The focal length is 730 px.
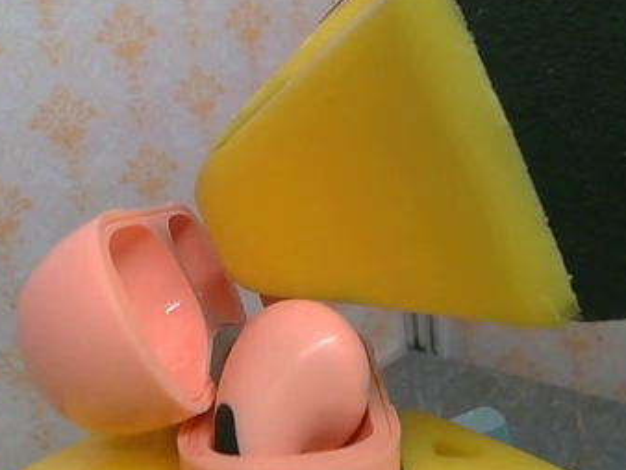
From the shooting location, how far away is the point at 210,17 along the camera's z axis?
2.245 feet

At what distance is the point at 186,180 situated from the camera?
0.684m

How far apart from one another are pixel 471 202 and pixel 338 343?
22 mm

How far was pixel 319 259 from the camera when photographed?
0.076m

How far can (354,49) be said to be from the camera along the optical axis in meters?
0.062

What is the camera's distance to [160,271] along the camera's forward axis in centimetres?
8.7

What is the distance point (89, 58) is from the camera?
1.969 ft

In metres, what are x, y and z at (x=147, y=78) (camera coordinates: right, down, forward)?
(-0.149, -0.141, 0.643)

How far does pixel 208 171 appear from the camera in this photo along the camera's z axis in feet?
0.261

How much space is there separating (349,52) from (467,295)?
0.98 inches

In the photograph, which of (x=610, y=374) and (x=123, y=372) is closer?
(x=123, y=372)

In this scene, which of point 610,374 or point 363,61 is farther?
point 610,374

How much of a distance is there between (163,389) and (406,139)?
0.112ft

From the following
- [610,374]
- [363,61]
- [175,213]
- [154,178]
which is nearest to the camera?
[363,61]

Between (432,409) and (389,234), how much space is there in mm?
722

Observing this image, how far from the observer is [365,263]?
7.3cm

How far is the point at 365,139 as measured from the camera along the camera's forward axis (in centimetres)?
6.6

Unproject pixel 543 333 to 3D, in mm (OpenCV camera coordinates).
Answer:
(261, 111, 843)

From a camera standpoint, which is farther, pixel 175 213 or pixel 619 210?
pixel 175 213

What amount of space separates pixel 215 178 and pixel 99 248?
14 mm

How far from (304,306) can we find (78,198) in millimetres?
564

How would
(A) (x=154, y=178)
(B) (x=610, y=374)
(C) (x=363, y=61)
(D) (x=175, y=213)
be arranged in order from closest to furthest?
1. (C) (x=363, y=61)
2. (D) (x=175, y=213)
3. (A) (x=154, y=178)
4. (B) (x=610, y=374)

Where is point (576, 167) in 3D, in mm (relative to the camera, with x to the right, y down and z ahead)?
(22, -6, 62)
